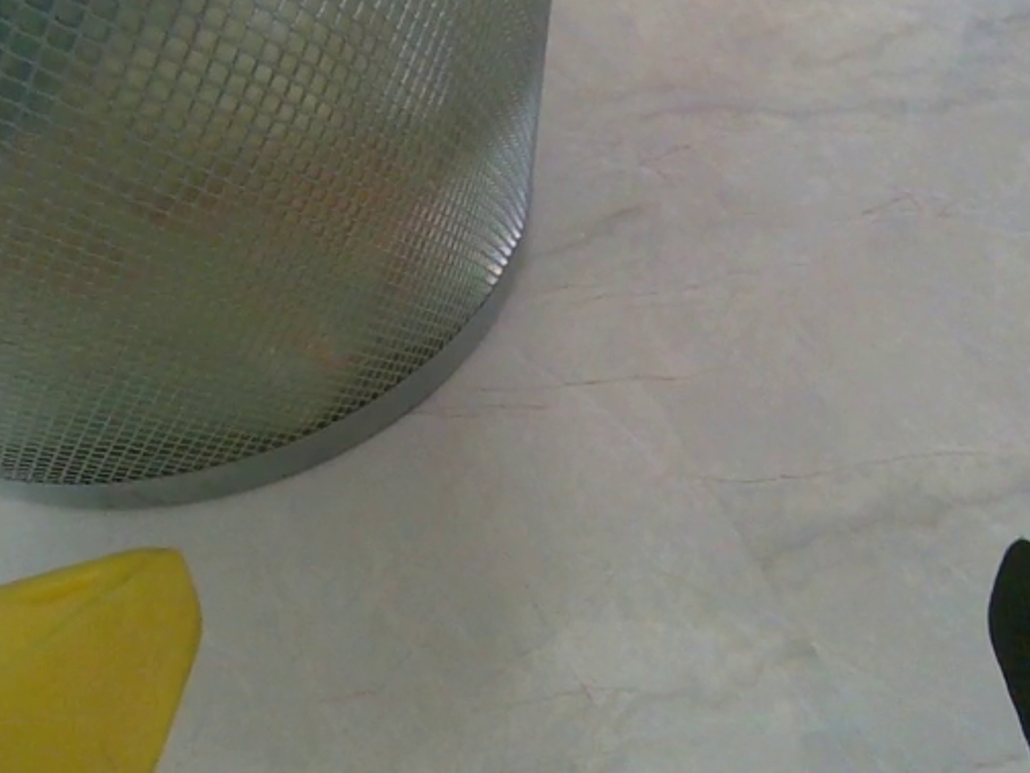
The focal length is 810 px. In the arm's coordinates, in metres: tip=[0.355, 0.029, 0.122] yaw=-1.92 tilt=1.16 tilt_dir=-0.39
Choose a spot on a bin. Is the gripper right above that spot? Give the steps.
Bin: at (227, 119)
Spot straight below the gripper: (562, 761)
Error right in the image ≈ -0.055 m
Error up in the image ≈ 0.062 m
Image right, in the arm's axes = (cos(yaw), sin(yaw)) = (cos(-1.92), sin(-1.92)) = (-0.342, -0.940)
Image up, in the arm's axes = (-sin(yaw), cos(yaw)) = (0.940, -0.342)
Move = error right × image right + error up × image up = -0.055 × (-0.342, -0.940) + 0.062 × (0.940, -0.342) = (0.077, 0.030) m
Goal = tip + move = (0.355, 0.029) + (0.077, 0.030) = (0.432, 0.059) m
Length of the move = √(0.077² + 0.030²) = 0.083 m
Lined up (within 0.02 m)? 0.083 ≥ 0.02, so no
